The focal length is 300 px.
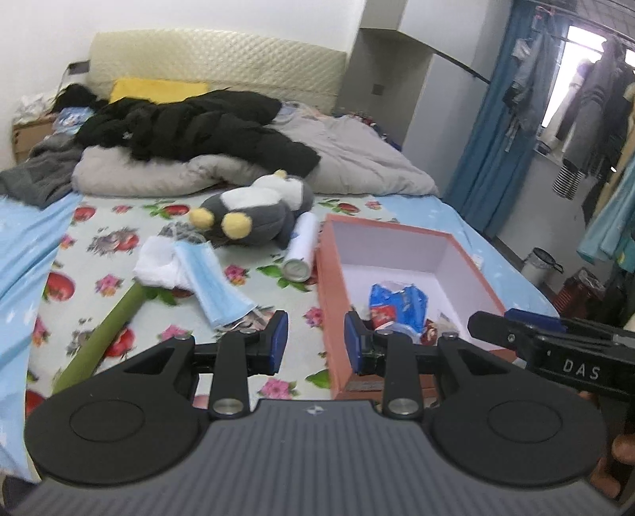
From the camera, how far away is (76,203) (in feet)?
1.929

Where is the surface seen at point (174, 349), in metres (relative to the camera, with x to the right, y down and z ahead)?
(-0.046, 0.033, 0.085)

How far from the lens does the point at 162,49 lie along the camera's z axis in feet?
4.532

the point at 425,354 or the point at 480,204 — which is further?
the point at 480,204

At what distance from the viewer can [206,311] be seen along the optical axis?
44.1cm

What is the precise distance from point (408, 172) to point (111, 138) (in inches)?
44.53

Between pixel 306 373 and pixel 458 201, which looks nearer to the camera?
pixel 306 373

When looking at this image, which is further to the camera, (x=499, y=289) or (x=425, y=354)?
(x=499, y=289)

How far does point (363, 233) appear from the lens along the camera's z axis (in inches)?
24.44

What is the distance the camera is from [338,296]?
431mm

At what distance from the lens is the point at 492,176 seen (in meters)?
2.117

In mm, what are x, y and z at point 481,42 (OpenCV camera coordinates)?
(1297, -1621, 1633)

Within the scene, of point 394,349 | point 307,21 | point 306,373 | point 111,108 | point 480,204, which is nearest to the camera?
point 394,349

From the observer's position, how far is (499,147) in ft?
6.598

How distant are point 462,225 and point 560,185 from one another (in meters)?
0.957

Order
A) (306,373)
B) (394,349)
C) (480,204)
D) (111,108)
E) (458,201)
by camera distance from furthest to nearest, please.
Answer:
(458,201)
(480,204)
(111,108)
(306,373)
(394,349)

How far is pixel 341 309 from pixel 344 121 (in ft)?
4.064

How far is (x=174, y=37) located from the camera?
4.495 feet

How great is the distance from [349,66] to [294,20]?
55.5cm

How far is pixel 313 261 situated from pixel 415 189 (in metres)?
0.708

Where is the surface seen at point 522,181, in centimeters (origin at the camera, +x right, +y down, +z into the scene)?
(173.9, -56.3, 201.3)

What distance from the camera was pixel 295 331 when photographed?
0.481m

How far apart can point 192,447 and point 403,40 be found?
91.22 inches
